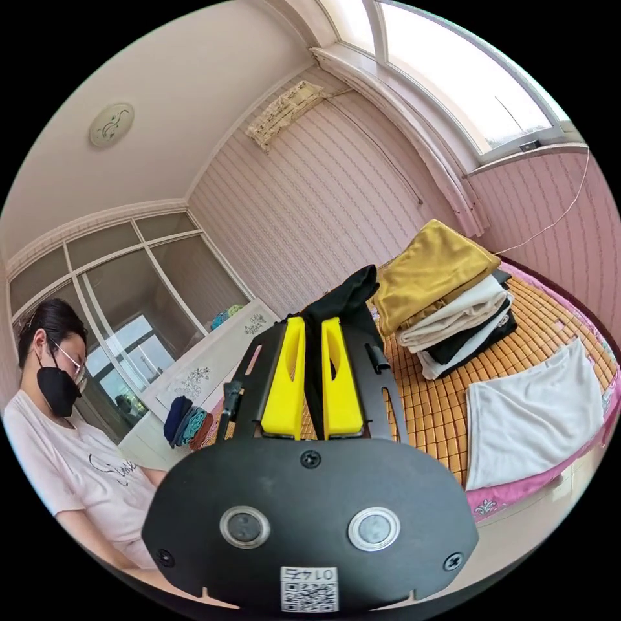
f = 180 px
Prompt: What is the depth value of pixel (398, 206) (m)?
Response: About 1.64 m.

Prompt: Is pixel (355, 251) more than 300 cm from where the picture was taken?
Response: No.

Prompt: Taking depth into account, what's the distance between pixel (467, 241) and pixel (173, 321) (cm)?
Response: approx 253 cm

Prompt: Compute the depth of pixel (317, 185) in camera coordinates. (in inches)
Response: 69 in, roughly.

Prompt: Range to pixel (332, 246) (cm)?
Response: The camera is 208 cm from pixel (332, 246).

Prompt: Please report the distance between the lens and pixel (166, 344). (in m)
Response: Approximately 1.65 m.

